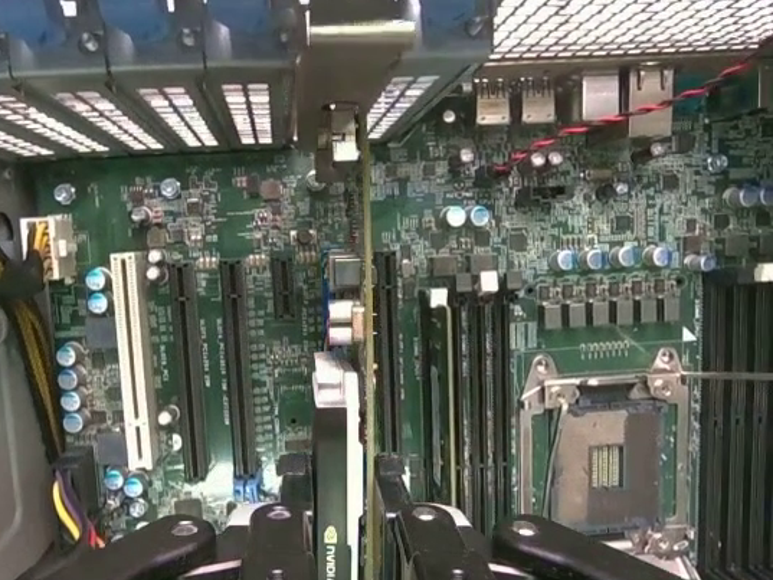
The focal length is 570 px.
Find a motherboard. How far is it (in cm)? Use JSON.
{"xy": [537, 290], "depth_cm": 24.0}
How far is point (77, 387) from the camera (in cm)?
22.9
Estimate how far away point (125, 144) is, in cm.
20.1
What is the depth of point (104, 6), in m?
0.106
